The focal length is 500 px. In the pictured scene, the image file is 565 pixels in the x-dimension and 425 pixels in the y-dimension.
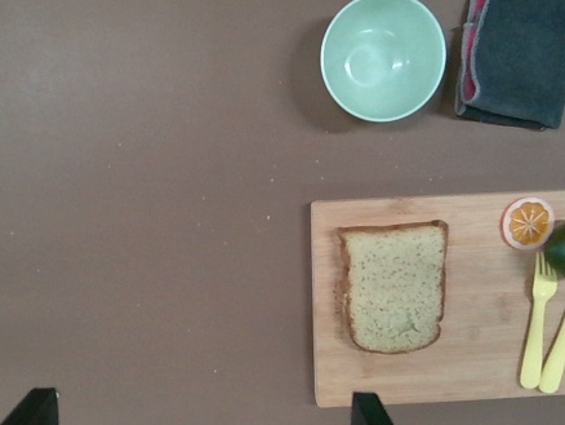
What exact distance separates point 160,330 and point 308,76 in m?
0.324

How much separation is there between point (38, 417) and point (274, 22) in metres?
0.472

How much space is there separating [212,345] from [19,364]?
8.87 inches

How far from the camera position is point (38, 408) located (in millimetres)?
129

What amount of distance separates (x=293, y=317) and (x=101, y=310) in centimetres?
21.9

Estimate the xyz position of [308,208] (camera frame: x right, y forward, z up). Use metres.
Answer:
(0.028, 0.554, 0.004)

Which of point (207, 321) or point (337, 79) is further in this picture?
point (207, 321)

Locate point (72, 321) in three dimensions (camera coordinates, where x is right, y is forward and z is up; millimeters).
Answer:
(-239, 549, -124)

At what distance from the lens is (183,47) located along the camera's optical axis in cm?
51.9

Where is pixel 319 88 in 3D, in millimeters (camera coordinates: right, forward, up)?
(38, 537, 131)

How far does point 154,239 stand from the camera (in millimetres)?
544

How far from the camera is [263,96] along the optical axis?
53.3 cm

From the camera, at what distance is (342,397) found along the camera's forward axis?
57.7 cm

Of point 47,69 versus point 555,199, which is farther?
point 555,199

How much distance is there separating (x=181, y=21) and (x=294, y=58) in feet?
0.409

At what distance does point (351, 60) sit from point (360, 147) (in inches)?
3.62

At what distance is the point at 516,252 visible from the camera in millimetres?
565

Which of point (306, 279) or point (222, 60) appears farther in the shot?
point (306, 279)

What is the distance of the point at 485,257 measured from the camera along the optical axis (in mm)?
565

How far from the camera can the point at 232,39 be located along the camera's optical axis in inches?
20.56

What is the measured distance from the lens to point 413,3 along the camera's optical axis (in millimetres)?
481
